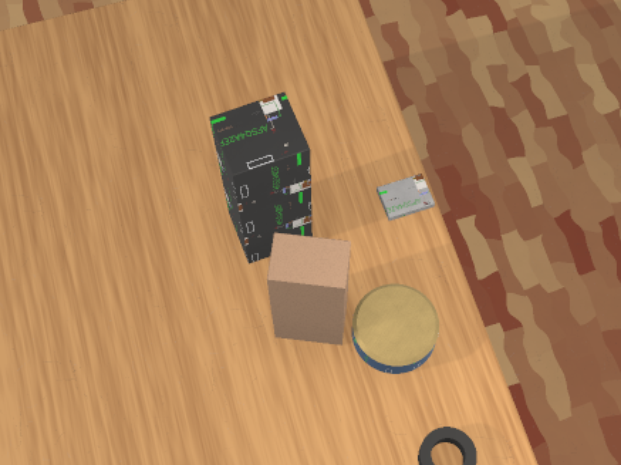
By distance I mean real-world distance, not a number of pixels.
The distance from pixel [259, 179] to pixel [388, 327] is 8.1 in.
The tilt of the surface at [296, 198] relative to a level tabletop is 90 deg.
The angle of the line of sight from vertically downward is 24 deg.
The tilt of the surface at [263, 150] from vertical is 90 deg.
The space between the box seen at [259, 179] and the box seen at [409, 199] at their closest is 3.3 in.
